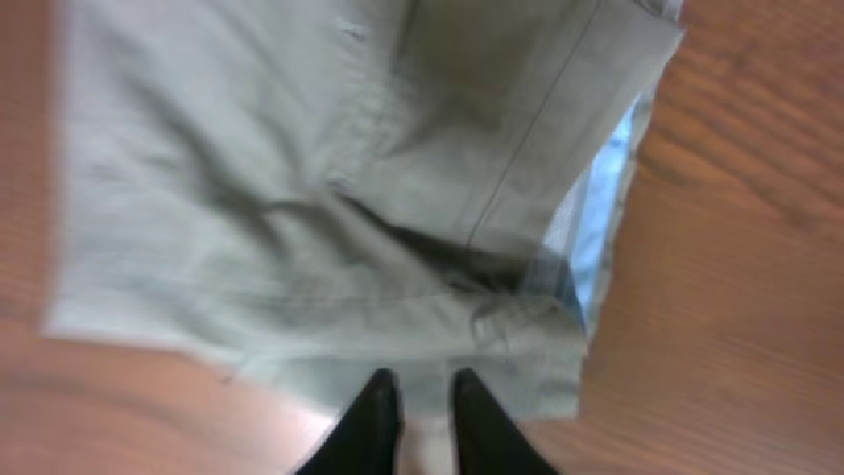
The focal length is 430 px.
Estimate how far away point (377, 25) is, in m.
0.19
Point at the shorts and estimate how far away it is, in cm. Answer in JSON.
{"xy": [330, 198], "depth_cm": 21.4}
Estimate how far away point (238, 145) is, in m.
0.20
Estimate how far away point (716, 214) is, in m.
0.25
